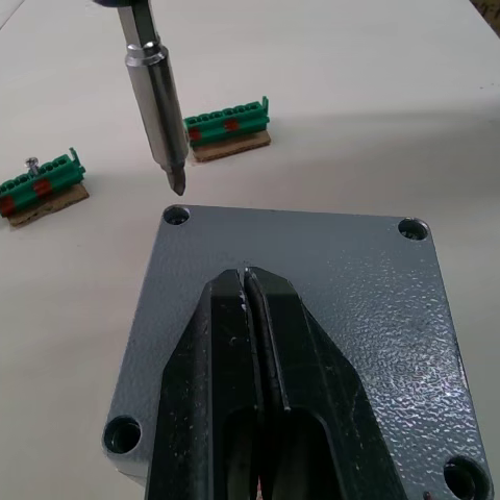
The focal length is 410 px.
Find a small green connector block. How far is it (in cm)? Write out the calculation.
Pixel: (247, 119)
Endpoints: (225, 108), (233, 136)
Span in the image = √((233 - 225)² + (136 - 108)²) = 29 px
Physical span ≈ 1.6 cm
Distance from the camera = focal length × physical span / span in the image = 410 × 1.6 / 29 = 22.6 cm
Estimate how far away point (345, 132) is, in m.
0.229
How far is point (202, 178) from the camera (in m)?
0.215
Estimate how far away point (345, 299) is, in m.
0.100
